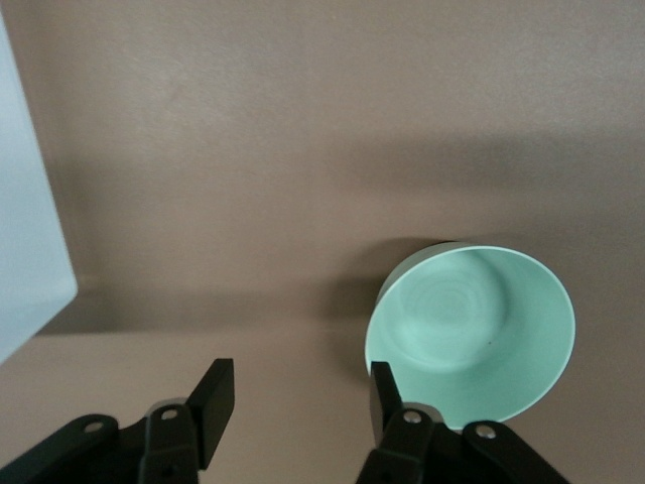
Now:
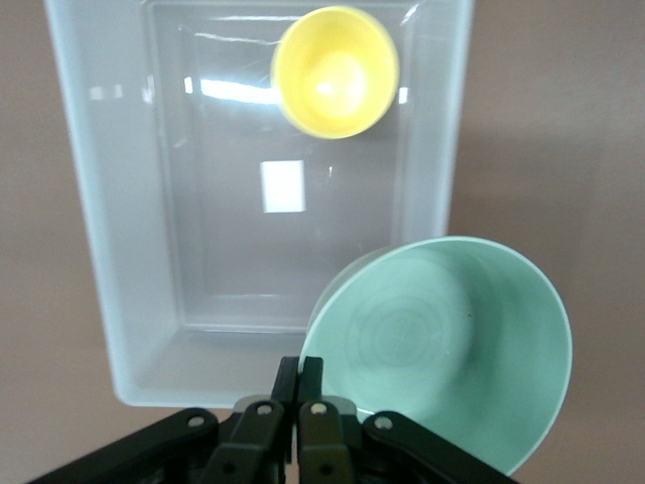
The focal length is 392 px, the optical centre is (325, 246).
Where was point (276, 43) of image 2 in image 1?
out of view
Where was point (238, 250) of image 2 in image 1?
out of view
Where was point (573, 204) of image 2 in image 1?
[283, 60]
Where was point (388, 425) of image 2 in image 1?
on the gripper
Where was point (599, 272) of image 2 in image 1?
[354, 172]
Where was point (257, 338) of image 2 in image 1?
out of view
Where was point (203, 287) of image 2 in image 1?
out of view
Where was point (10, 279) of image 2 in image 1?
out of view
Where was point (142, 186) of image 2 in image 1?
out of view
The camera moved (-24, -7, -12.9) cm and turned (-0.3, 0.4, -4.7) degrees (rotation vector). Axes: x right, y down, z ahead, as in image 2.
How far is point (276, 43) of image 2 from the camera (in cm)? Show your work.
Same point in image 1: out of view, so can't triangulate
Depth by eye ≈ 31.7 cm
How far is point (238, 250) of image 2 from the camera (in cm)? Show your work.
Same point in image 1: out of view, so can't triangulate
Depth by eye ≈ 37.1 cm
